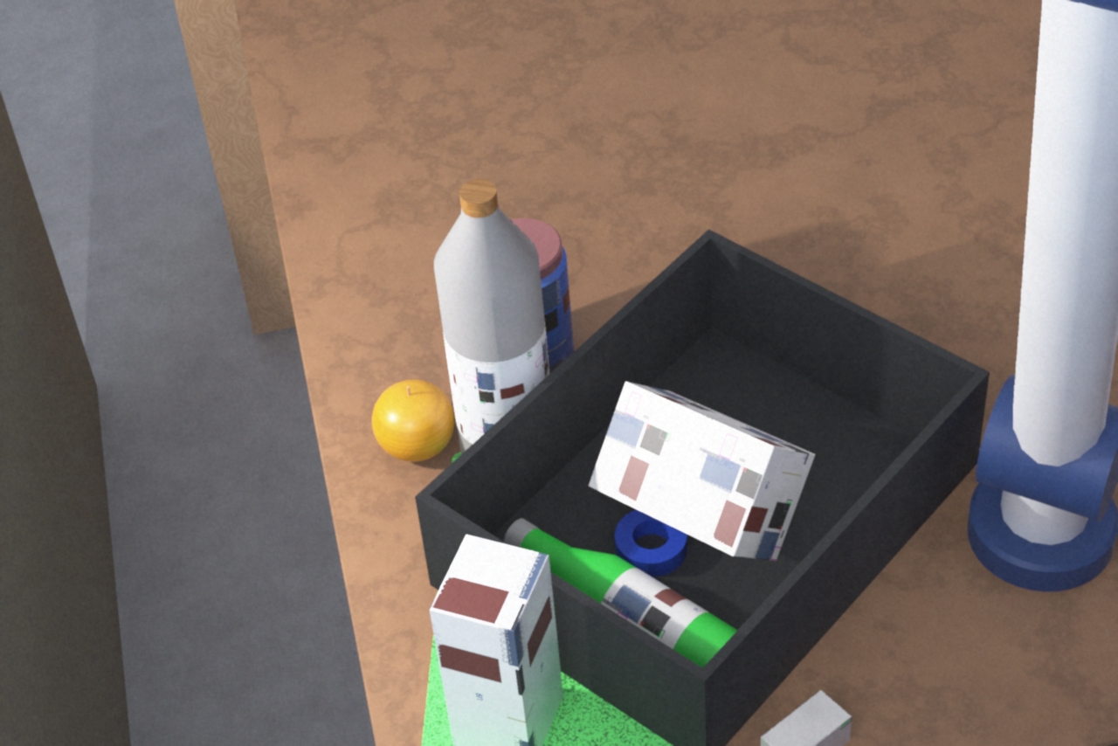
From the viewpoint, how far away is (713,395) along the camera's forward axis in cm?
194.3

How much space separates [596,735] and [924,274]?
0.611 m

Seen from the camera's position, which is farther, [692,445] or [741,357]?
[741,357]

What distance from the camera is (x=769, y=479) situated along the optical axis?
1709mm

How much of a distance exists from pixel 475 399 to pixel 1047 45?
675 millimetres

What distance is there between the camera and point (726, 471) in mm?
1723

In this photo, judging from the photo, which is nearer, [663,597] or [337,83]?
[663,597]

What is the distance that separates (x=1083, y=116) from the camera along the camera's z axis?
4.365 ft

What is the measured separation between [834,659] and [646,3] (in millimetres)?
913

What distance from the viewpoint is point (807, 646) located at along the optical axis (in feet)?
5.692

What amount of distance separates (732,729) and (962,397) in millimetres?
343

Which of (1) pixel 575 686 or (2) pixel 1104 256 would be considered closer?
(2) pixel 1104 256

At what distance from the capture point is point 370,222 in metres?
2.138

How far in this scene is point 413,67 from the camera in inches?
90.78

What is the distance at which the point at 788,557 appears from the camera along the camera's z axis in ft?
5.935

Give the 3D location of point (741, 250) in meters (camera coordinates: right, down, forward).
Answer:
(0.166, -0.112, 1.904)

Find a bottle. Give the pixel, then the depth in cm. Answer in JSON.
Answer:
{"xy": [489, 312], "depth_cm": 173.5}

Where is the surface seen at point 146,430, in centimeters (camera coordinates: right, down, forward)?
(-60.0, 8.3, 304.5)
